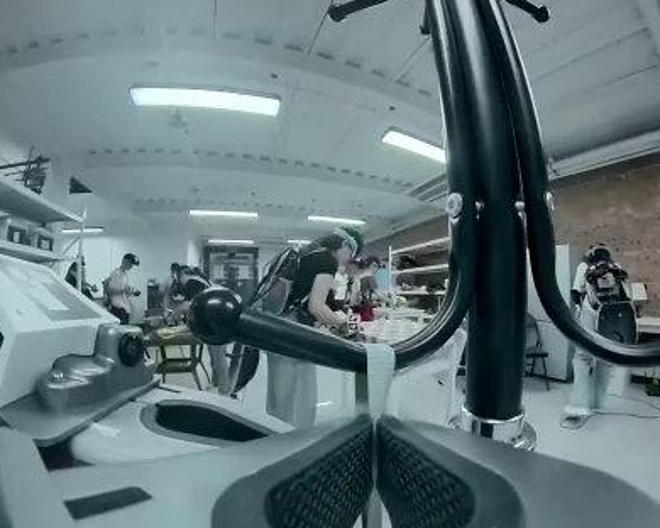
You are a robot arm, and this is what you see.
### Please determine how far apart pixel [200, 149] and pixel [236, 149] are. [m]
0.5m

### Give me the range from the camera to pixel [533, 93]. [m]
1.7m

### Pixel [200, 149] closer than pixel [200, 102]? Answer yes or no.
No

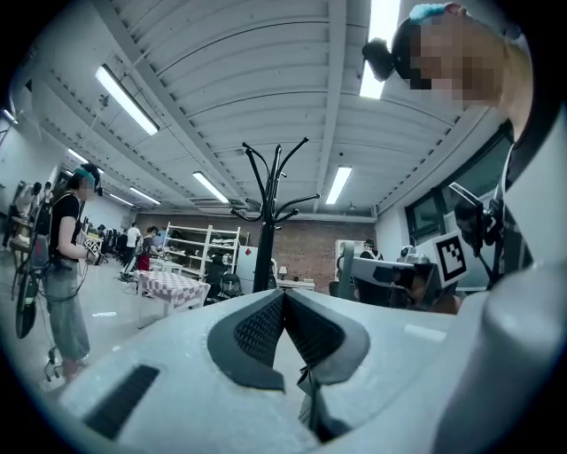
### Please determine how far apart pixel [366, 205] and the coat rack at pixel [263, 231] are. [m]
3.9m

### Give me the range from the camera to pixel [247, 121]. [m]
1.5m

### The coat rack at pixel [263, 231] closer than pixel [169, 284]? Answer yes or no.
Yes

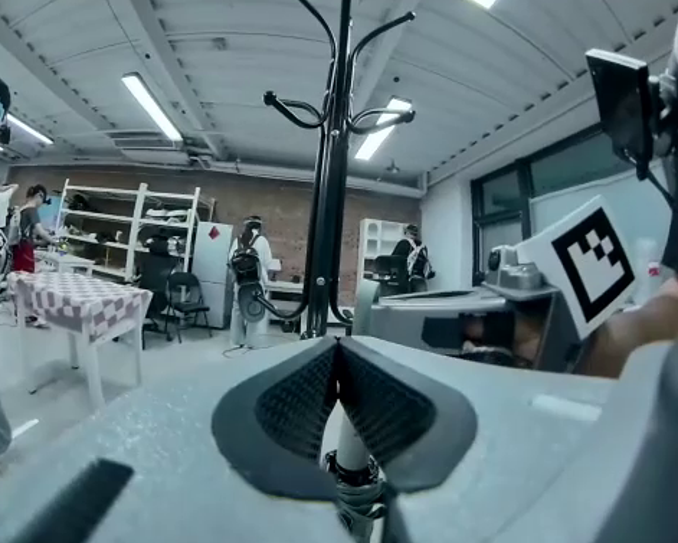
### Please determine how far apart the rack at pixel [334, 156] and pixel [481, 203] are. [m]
3.7m

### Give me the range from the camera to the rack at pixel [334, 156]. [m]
0.3m

